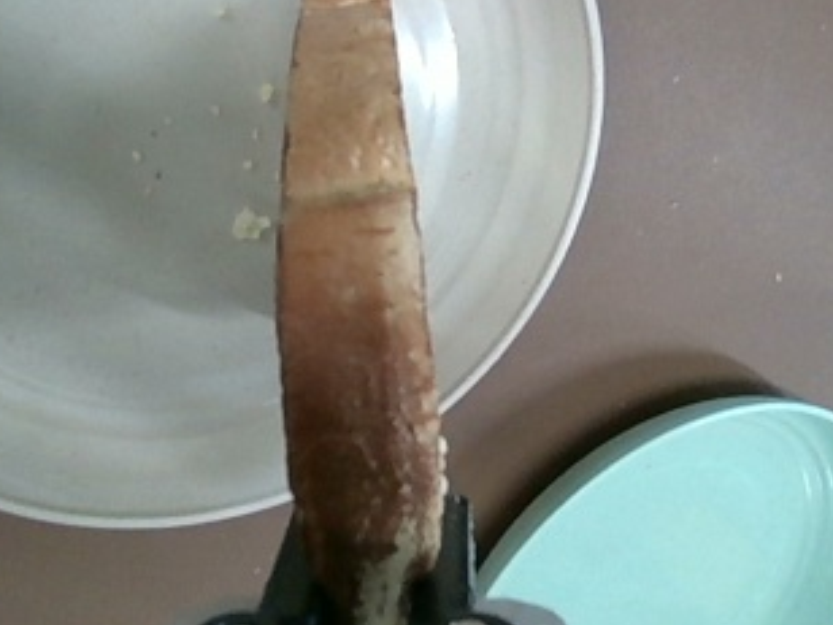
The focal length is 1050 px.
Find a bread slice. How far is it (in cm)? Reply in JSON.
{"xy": [355, 323], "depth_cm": 12.7}
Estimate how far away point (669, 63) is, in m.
0.323
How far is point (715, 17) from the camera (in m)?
0.324
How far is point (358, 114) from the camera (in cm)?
15.7
